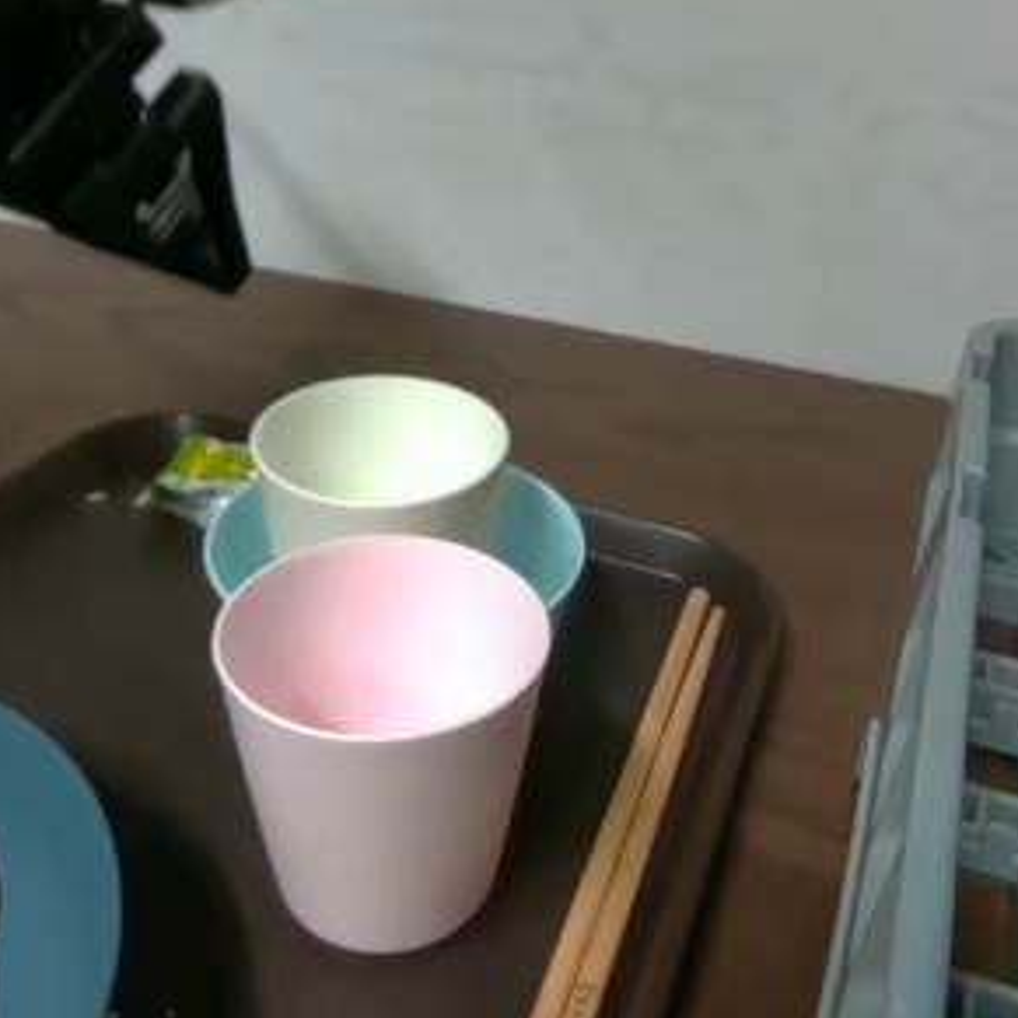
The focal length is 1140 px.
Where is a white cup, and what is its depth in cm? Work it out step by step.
Position in the image: (383, 446)
Edges: (258, 467), (506, 459)
Apparent size = sqrt((506 - 258)^2 + (467 - 459)^2) = 248 px
Real size: about 7.1 cm
Depth = focal length * real size / apparent size = 1140 * 7.1 / 248 = 32.6 cm
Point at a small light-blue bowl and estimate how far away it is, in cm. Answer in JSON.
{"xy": [536, 522], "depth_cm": 38.0}
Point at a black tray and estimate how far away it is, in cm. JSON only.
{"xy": [40, 603], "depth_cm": 39.8}
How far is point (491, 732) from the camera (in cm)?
24.0
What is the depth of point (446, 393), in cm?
35.3
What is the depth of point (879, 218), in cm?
57.2
